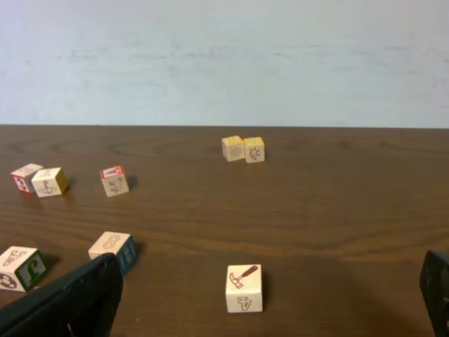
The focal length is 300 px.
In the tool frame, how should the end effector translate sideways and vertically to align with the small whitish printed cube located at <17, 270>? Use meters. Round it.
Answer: 0.23 metres left, 0.13 metres down
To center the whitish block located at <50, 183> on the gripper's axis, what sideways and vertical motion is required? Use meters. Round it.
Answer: 0.29 metres left, 0.12 metres down
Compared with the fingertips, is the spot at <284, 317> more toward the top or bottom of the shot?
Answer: bottom
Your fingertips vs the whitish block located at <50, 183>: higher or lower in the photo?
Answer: lower
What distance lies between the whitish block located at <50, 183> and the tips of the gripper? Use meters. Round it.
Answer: approx. 0.43 metres
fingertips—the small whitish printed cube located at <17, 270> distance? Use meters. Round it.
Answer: approx. 0.29 metres
